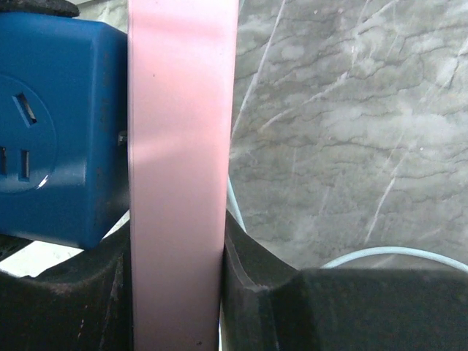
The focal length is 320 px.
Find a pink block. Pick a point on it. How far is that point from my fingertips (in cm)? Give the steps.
Where the fingertips would meet: pixel (185, 213), depth ≈ 14.9 cm
Pink block: pixel (182, 31), depth ≈ 8.0 cm
Forward = object depth - fingertip depth = 8.0 - 14.9 = -6.9 cm
Right of the fingertips ≈ 0.2 cm
Down from the fingertips ≈ -5.5 cm
Distance = √(forward² + right² + down²) = √((-6.9)² + 0.2² + (-5.5)²) = 8.8 cm
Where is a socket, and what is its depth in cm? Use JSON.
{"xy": [6, 80], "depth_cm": 7.6}
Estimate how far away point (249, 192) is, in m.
0.165
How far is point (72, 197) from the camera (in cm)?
8.2
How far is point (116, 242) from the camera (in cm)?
9.8
